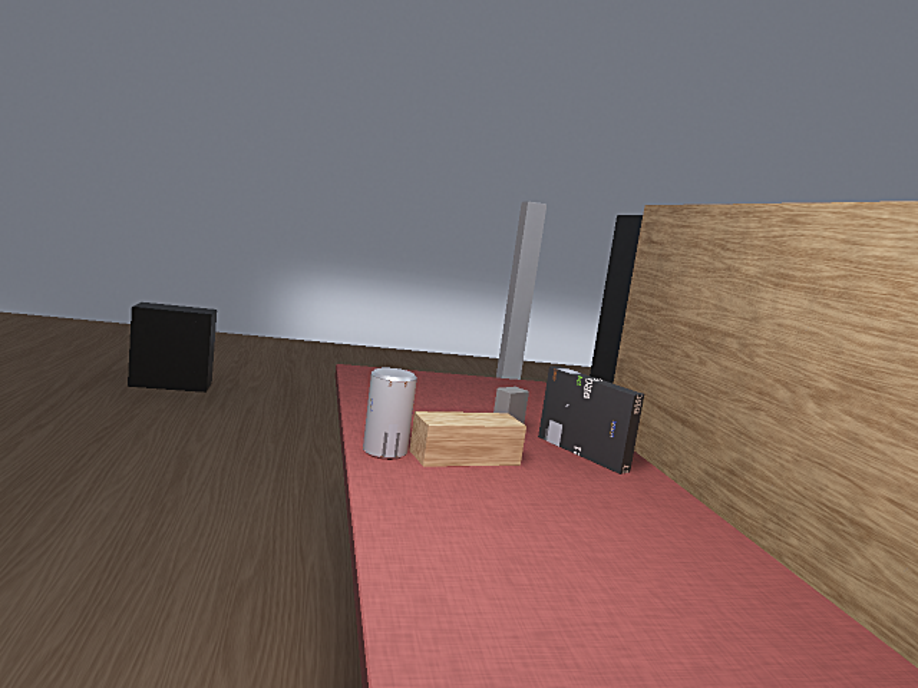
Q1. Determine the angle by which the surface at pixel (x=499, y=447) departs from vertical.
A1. 0 degrees

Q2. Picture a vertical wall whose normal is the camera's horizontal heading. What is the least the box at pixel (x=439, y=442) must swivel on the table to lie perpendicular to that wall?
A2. 67 degrees

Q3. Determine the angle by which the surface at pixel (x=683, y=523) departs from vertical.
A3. 90 degrees

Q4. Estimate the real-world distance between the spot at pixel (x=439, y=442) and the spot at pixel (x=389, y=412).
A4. 0.08 m

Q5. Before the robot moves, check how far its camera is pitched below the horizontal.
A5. 10 degrees

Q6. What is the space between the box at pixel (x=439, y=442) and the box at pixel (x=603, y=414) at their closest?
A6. 0.12 m

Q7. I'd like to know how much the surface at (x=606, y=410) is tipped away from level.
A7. 90 degrees

